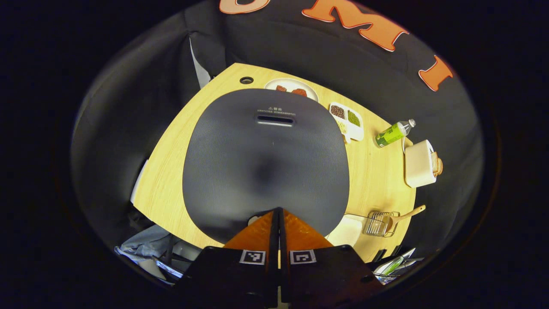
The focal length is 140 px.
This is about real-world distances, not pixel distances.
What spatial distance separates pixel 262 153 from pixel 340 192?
11.2cm

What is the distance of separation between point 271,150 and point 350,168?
1.122 feet

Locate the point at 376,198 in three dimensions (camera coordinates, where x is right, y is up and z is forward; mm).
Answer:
(365, -171, 366)

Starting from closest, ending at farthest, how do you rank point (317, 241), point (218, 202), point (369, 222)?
point (317, 241) < point (218, 202) < point (369, 222)

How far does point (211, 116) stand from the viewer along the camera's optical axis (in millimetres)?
161

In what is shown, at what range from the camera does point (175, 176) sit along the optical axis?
28.5cm

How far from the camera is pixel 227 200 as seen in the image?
0.132 metres

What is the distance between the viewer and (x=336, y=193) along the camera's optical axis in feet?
0.499

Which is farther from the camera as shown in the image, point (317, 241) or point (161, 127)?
point (161, 127)

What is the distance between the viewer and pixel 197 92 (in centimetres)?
89.9

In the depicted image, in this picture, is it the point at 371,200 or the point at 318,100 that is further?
the point at 318,100

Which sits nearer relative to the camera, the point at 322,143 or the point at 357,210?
the point at 322,143

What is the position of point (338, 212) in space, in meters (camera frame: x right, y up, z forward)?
(0.080, -0.079, 0.145)

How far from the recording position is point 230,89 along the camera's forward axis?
1.428 feet

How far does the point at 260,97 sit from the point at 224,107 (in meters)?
0.055

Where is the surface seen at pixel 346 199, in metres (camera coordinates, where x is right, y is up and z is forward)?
(0.093, -0.063, 0.152)

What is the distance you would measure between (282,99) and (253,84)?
36.5 cm

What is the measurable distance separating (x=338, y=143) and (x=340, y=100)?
472 mm

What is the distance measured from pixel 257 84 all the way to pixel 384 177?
2.139 feet

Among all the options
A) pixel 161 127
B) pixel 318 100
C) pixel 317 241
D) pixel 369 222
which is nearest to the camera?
pixel 317 241

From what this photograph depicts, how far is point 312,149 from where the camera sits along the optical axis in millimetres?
168

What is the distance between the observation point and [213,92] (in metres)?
0.419

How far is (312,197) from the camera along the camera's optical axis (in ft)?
0.480
